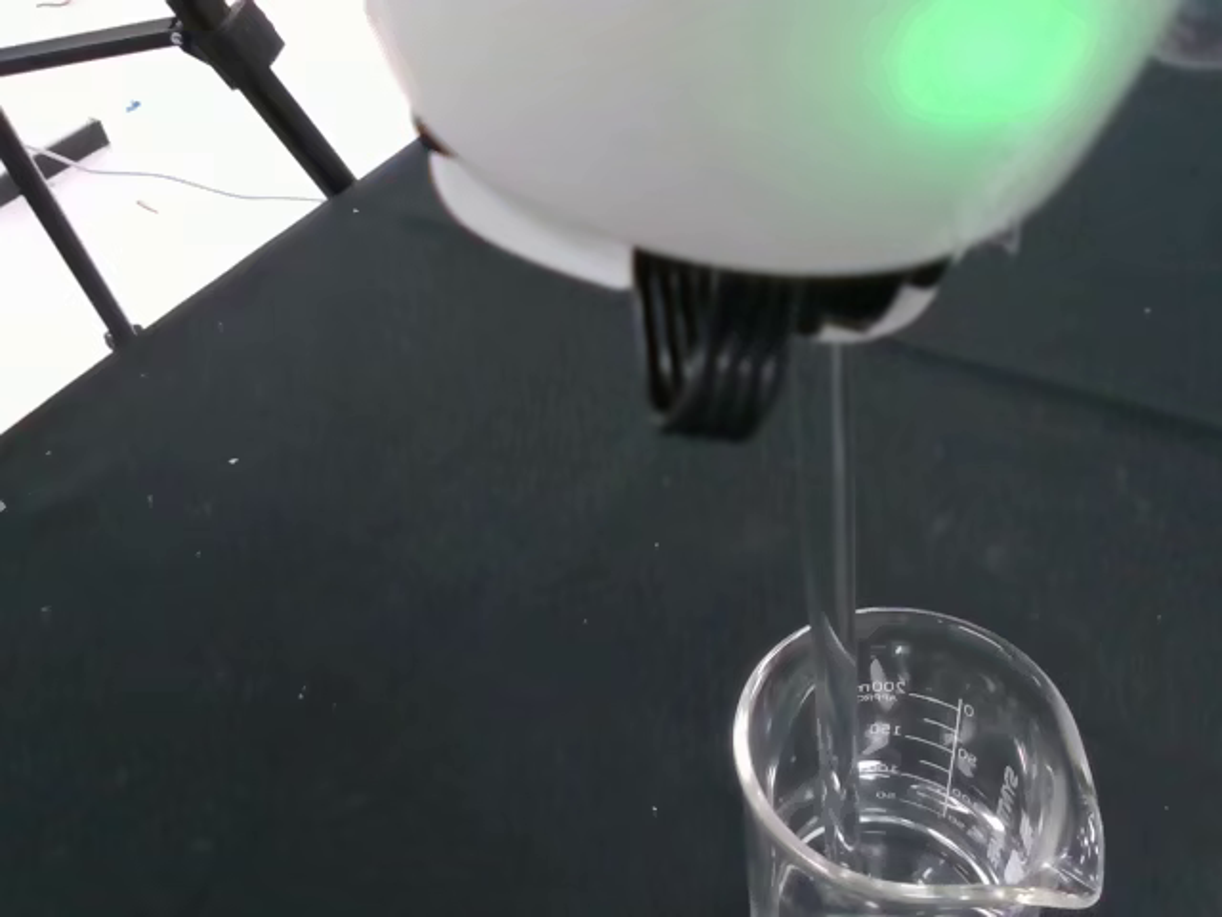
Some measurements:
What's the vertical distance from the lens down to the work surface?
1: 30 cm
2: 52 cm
1: 30 cm
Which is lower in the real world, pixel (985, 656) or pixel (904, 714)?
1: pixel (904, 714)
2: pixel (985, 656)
1: pixel (904, 714)
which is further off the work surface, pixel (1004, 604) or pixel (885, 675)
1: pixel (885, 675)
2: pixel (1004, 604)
1: pixel (885, 675)
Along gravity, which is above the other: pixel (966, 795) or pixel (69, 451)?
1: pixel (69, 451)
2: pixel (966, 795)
2: pixel (966, 795)
